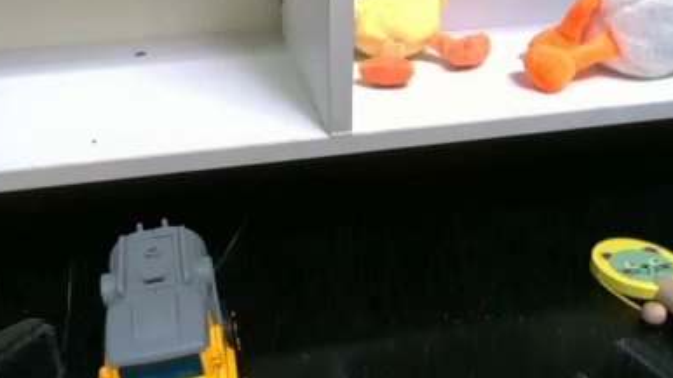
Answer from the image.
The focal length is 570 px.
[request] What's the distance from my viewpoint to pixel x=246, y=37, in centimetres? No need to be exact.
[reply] 44
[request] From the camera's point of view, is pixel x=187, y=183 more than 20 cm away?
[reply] yes
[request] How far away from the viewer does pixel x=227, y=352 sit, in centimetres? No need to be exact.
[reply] 24
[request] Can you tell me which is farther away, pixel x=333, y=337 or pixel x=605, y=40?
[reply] pixel x=605, y=40
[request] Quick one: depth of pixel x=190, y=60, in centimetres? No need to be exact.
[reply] 40
